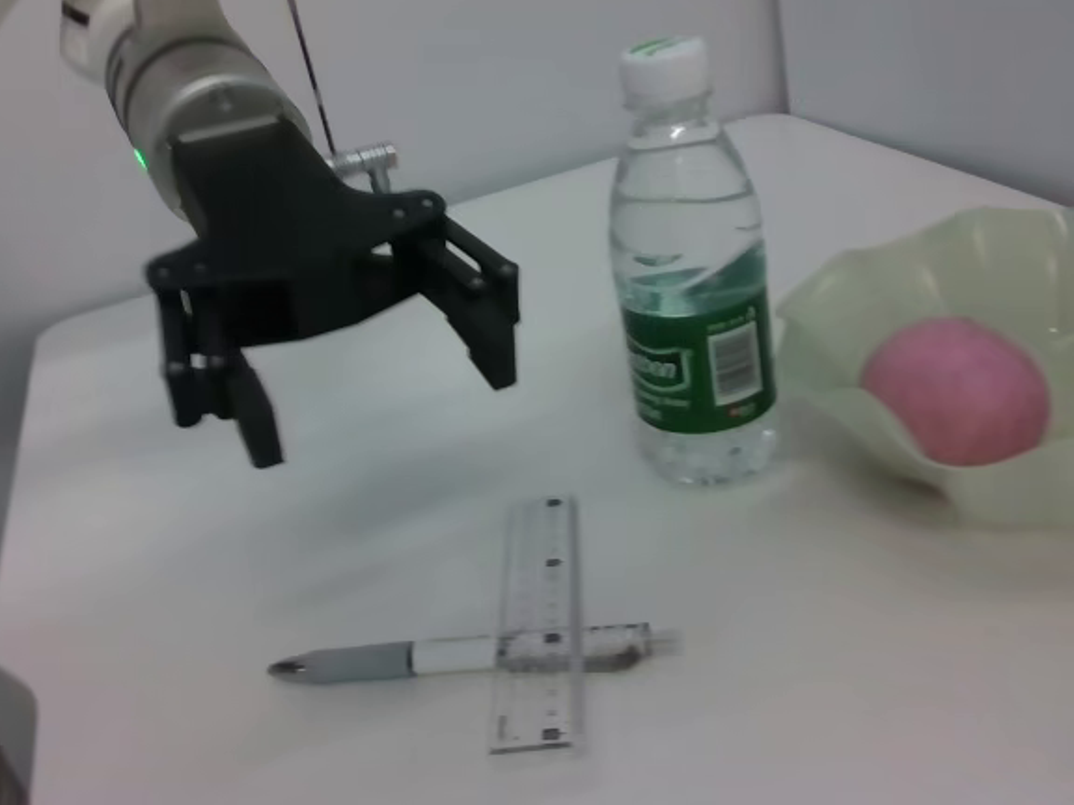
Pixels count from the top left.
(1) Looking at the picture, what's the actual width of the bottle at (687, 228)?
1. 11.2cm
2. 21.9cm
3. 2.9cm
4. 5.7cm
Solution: 4. 5.7cm
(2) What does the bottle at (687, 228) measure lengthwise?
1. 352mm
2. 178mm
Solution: 2. 178mm
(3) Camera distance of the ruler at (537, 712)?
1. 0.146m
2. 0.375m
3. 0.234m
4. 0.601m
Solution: 2. 0.375m
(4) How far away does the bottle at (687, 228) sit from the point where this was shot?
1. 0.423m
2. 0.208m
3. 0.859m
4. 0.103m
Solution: 1. 0.423m
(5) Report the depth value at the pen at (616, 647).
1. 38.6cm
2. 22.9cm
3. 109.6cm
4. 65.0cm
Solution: 1. 38.6cm
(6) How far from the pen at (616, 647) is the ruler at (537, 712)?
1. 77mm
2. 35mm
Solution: 2. 35mm
